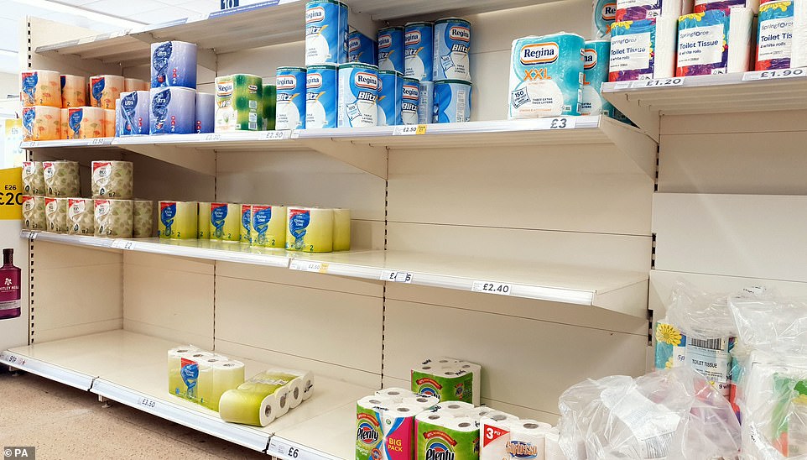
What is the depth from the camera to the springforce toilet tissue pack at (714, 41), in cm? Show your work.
Edge pixels: (676, 42), (752, 42)
Physical span across the line of sight ≈ 17.8 cm
Span in the image = 752 - 676 = 76 px
Focal length ≈ 650 px
Depth = focal length * physical span / span in the image = 650 * 17.8 / 76 = 152.2 cm
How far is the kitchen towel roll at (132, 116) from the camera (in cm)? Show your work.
Edge pixels: (132, 91), (132, 135)
Physical span across the line of sight ≈ 19.8 cm
Span in the image = 135 - 91 = 44 px
Depth = focal length * physical span / span in the image = 650 * 19.8 / 44 = 292.5 cm
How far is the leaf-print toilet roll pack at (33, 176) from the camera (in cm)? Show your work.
Edge pixels: (31, 161), (34, 195)
Physical span across the line of sight ≈ 17.9 cm
Span in the image = sqrt((34 - 31)^2 + (195 - 161)^2) = 34 px
Depth = focal length * physical span / span in the image = 650 * 17.9 / 34 = 342.2 cm
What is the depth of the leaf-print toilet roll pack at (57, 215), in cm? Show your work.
Edge pixels: (55, 197), (55, 233)
Physical span across the line of sight ≈ 17.8 cm
Span in the image = 233 - 197 = 36 px
Depth = focal length * physical span / span in the image = 650 * 17.8 / 36 = 321.4 cm
